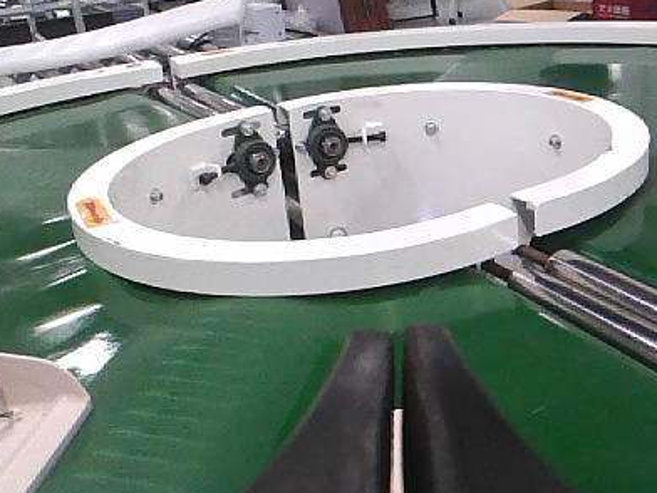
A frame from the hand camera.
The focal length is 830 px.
Along the camera's viewing axis, the spot at (47,74) is 1.98 m out.
The depth of the spot at (315,161) is 1.20 m.
Comparing the spot at (257,67) and the spot at (119,265), the smaller distance from the camera belongs to the spot at (119,265).
Comparing the spot at (212,98) with the spot at (386,103), the nearer to the camera is the spot at (386,103).
Looking through the camera, the spot at (215,22) is about 2.00 m away.
The segment joining the spot at (47,74) and the spot at (119,265) has a length of 1.38 m.
Taking depth into account, the spot at (386,103) and the spot at (212,98) are 0.38 m apart.
